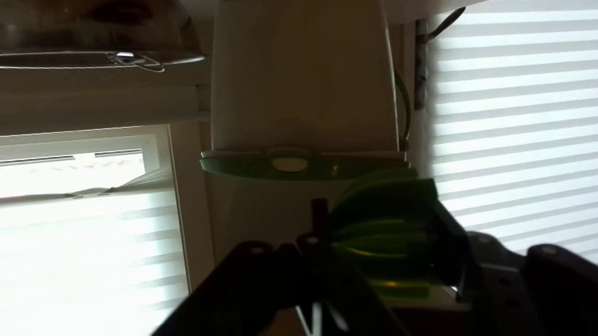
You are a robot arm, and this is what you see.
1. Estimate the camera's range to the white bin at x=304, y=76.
About 318 millimetres from the camera.
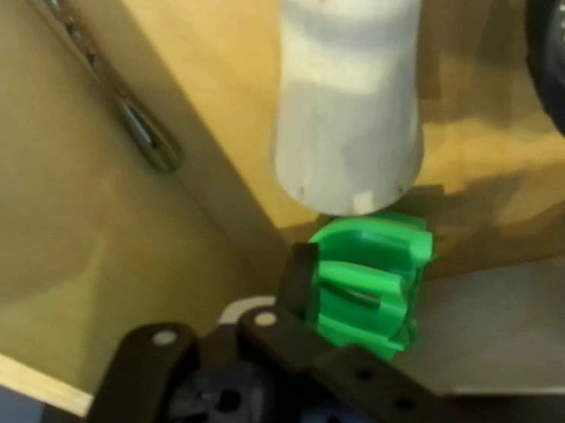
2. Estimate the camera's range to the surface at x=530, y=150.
About 200 millimetres from the camera.
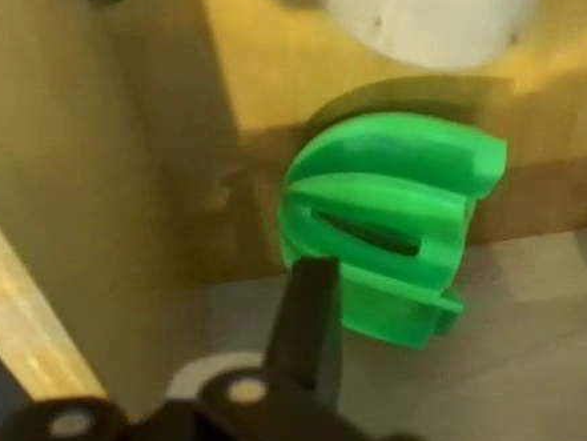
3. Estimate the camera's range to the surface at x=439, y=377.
About 292 millimetres from the camera.
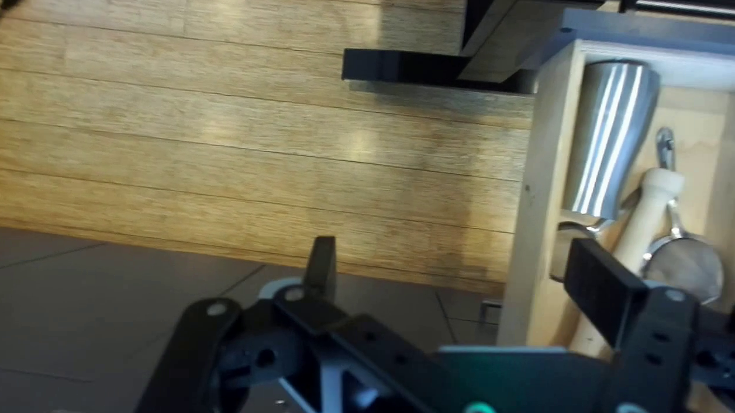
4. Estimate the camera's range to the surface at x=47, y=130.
About 1261 millimetres from the camera.
